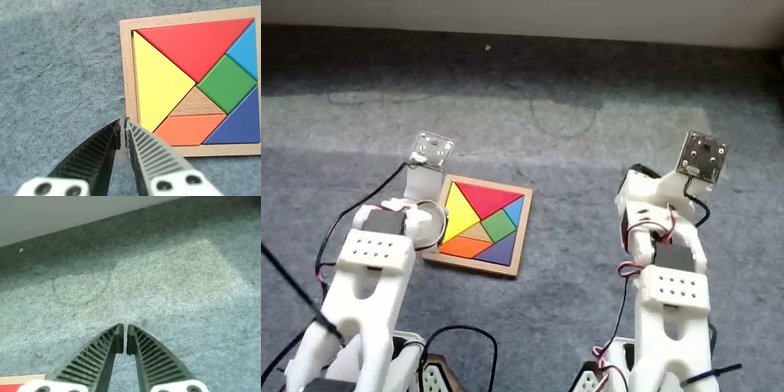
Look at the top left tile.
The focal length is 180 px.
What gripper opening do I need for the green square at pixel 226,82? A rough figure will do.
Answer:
3 cm
